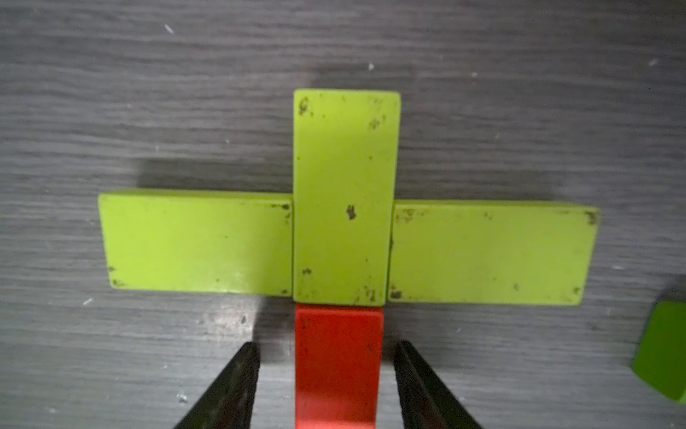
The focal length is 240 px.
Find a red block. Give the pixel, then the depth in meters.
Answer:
(338, 363), 0.077 meters

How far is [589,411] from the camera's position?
94 millimetres

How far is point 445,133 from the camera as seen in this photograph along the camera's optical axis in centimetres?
7.5

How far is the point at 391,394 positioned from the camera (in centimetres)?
9.6

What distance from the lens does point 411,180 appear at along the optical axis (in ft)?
0.258

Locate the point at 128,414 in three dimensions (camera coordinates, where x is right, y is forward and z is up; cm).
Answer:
(-8.8, 10.4, -8.0)

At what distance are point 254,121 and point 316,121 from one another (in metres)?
0.026

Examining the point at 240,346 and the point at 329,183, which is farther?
the point at 240,346

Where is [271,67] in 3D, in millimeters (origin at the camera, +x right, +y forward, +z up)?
(-18, 75, 43)

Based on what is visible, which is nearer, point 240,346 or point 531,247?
point 531,247

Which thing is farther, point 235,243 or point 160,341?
point 160,341

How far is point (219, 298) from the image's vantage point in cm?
9.1

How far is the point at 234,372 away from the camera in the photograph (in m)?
0.076

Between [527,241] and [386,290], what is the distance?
44 millimetres

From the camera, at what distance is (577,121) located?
7.4cm

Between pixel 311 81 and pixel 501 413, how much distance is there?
13.7 centimetres

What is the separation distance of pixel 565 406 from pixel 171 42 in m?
0.186

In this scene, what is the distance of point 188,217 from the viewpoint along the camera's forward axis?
0.234 ft
